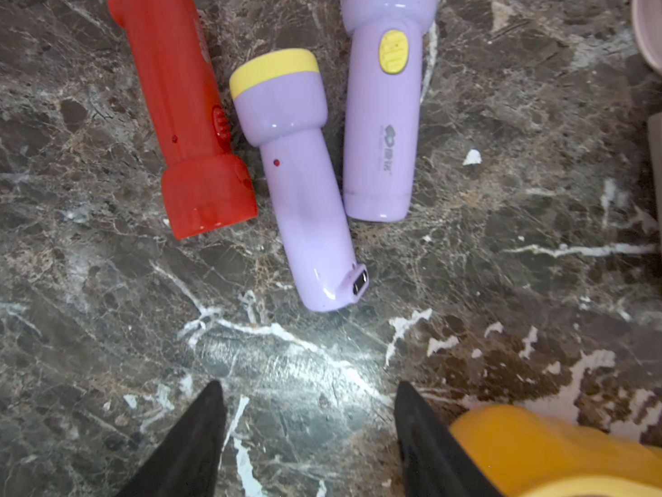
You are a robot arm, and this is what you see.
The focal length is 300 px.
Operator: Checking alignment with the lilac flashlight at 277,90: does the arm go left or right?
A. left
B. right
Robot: A
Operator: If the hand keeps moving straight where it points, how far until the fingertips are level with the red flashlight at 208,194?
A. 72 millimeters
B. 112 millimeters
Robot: A
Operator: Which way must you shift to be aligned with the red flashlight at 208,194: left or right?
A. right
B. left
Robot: B
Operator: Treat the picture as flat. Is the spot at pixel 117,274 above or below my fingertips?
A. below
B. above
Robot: B
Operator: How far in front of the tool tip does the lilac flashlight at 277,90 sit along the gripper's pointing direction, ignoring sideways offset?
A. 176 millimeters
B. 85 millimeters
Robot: B
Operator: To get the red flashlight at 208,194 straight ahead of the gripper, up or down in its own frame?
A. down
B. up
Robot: B
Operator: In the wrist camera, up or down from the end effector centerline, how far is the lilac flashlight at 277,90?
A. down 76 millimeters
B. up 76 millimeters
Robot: B
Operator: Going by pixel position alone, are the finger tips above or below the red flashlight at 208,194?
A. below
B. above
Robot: A
